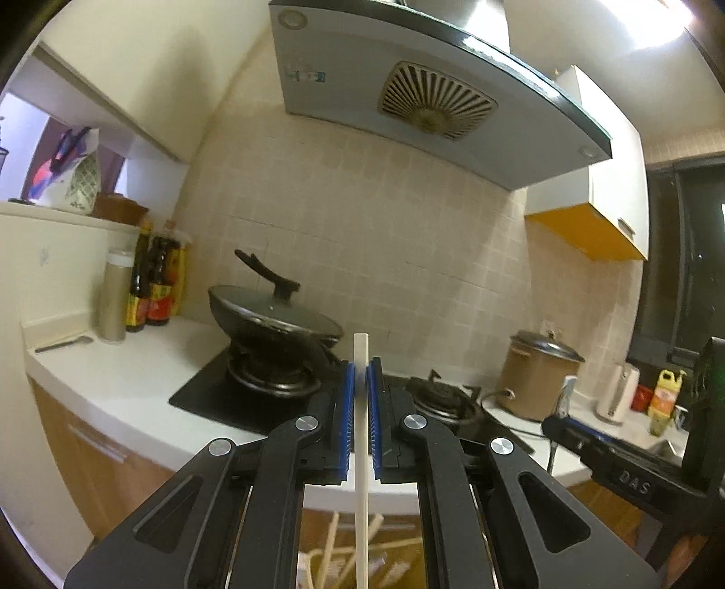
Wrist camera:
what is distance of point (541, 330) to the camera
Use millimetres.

1007 millimetres or so.

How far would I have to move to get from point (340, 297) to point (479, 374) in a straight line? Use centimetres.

Around 60.3 centimetres, point to point.

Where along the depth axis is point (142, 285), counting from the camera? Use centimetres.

Maybe 52.8 centimetres.

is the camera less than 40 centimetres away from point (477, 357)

nope

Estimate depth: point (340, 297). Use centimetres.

Roughly 87.4 centimetres from the viewpoint.

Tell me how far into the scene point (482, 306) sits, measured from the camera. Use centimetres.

That's 95.1 centimetres.

